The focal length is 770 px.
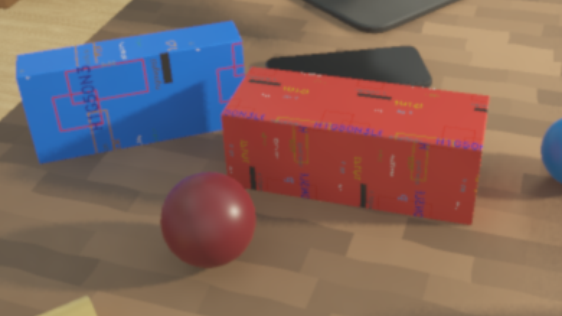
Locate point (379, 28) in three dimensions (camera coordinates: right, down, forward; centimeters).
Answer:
(10.5, -13.8, 80.7)

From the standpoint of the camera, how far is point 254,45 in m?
0.80

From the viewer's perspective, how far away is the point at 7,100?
2380 millimetres

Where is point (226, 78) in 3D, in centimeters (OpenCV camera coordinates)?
(-4.6, -6.8, 65.2)

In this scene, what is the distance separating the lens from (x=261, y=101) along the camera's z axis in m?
0.59

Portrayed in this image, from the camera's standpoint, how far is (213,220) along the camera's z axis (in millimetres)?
508

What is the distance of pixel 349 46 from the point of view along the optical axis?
79.2 centimetres

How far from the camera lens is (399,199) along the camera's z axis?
1.892ft

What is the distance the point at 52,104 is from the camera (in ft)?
2.05

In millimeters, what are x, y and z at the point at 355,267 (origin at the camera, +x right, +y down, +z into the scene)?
(53, 77, 544)

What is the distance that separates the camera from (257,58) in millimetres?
781

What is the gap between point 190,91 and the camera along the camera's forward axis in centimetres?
65.1
